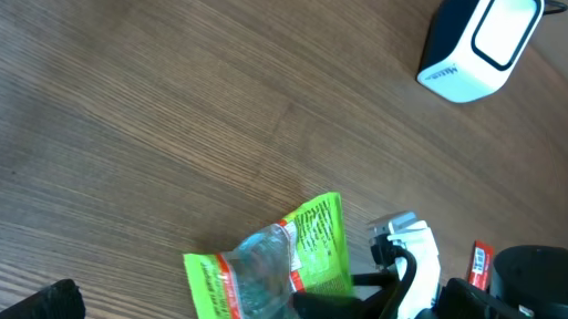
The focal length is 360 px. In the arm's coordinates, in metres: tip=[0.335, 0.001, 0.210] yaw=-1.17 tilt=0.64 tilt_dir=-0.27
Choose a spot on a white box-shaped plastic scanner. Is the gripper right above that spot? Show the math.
White box-shaped plastic scanner: at (487, 16)
Spot straight below the gripper: (149, 218)
Gap right in the picture ≈ 0.324 m
Gap up in the picture ≈ 0.206 m
Picture right, in the arm's axes = (cos(yaw), sin(yaw)) = (cos(-1.17), sin(-1.17)) = (0.390, -0.921)
Picture up, in the arm's axes = (-sin(yaw), cos(yaw)) = (0.921, 0.390)
Move = gap right · picture right + gap up · picture up = 0.324 · (0.390, -0.921) + 0.206 · (0.921, 0.390) = (0.316, -0.218) m
Target = tip + move = (0.335, 0.001) + (0.316, -0.218) = (0.651, -0.217) m
Length of the move = √(0.316² + (-0.218)²) = 0.384 m
Lined up (within 0.02 m)? 0.384 ≥ 0.02, so no
